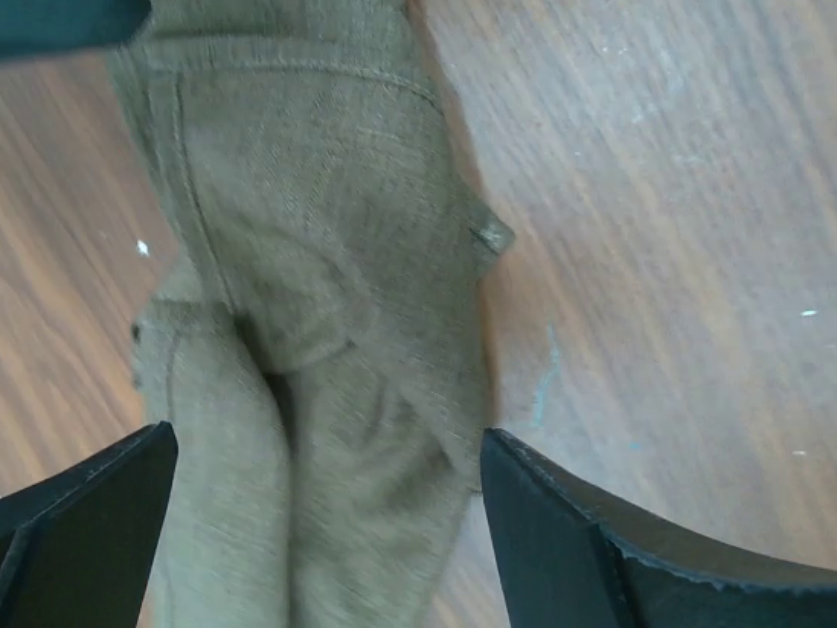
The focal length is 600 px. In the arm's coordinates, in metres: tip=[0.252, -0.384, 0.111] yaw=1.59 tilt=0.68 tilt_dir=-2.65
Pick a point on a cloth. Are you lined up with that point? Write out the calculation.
Cloth: at (307, 337)
Where the gripper would land if lowered vertically: (386, 382)
Gap right in the image ≈ -0.036 m
Gap up in the image ≈ 0.008 m
Image right, in the arm's axes = (cos(yaw), sin(yaw)) = (cos(1.59), sin(1.59)) = (-0.019, 1.000)
Image up, in the arm's axes = (-sin(yaw), cos(yaw)) = (-1.000, -0.019)
Move = gap right · image right + gap up · image up = -0.036 · (-0.019, 1.000) + 0.008 · (-1.000, -0.019) = (-0.007, -0.036) m
Goal = tip + move = (0.252, -0.384) + (-0.007, -0.036) = (0.245, -0.420) m
Length of the move = √((-0.007)² + (-0.036)²) = 0.037 m
Lined up (within 0.02 m)? 0.037 ≥ 0.02, so no
